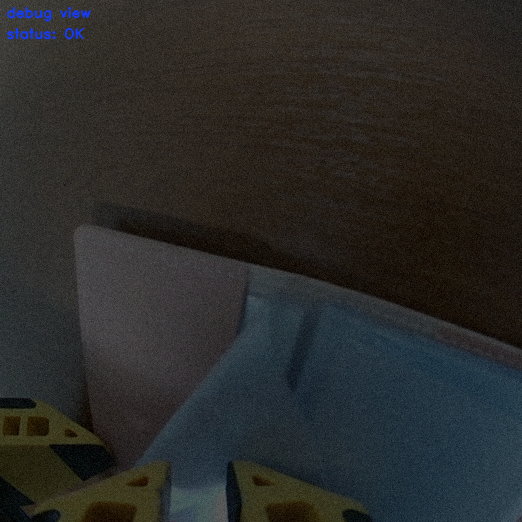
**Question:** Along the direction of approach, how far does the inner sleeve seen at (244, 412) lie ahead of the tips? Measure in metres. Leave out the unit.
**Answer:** 0.008

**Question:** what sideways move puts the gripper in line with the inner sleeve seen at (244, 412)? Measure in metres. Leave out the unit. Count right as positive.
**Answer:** +0.006

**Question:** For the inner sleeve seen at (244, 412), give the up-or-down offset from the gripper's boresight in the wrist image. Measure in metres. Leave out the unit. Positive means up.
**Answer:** +0.013

